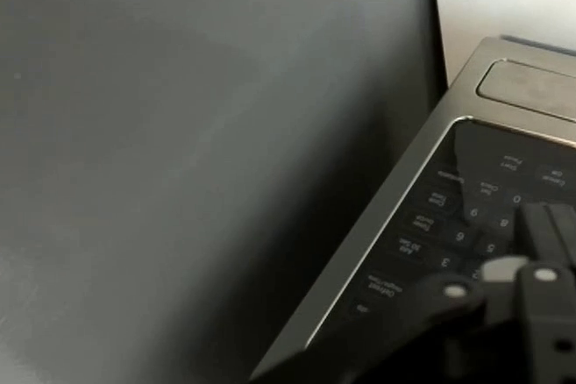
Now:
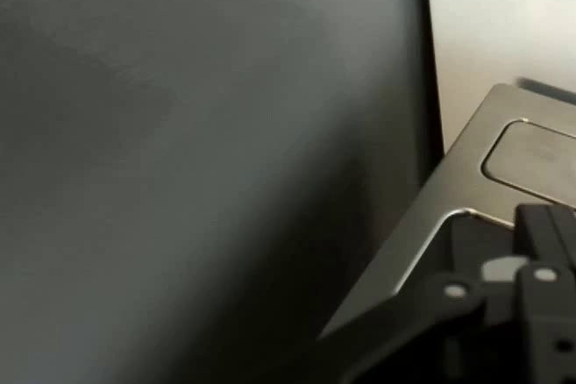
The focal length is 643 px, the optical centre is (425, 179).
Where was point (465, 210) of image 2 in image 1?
[465, 117]
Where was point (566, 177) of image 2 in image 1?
[533, 93]
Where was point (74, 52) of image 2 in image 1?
[227, 13]
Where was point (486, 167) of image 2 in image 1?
[479, 89]
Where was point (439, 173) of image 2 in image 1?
[445, 97]
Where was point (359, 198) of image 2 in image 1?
[388, 133]
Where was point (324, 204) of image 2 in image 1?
[364, 134]
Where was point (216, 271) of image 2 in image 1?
[295, 174]
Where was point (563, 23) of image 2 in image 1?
out of view
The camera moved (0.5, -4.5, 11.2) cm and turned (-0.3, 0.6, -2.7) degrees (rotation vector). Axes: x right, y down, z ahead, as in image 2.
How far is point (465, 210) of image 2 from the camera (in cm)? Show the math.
In image 1: (465, 117)
Lens distortion: small
Corrected for the turn = (465, 117) rotated by (0.3, -0.6, 2.7) degrees = (461, 115)
Disparity in y = 115 - 210 = -95 px
Pixels from centre = 115 - 179 = -64 px
Depth = (focal length · move down - pixels from centre · move ahead) / disparity = (643 · (-4.5) - (-64) · 11.2) / (-95) = (-2893.5 - (-716.8)) / (-95) = -2176.7 / (-95) = 22.9 cm
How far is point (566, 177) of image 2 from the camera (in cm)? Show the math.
In image 1: (533, 93)
Lens distortion: small
Corrected for the turn = (533, 93) rotated by (0.3, -0.6, 2.7) degrees = (530, 95)
Disparity in y = 95 - 177 = -82 px
Pixels from centre = 95 - 179 = -84 px
Depth = (focal length · move down - pixels from centre · move ahead) / disparity = (643 · (-4.5) - (-84) · 11.2) / (-82) = (-2893.5 - (-940.8)) / (-82) = -1952.7 / (-82) = 23.8 cm
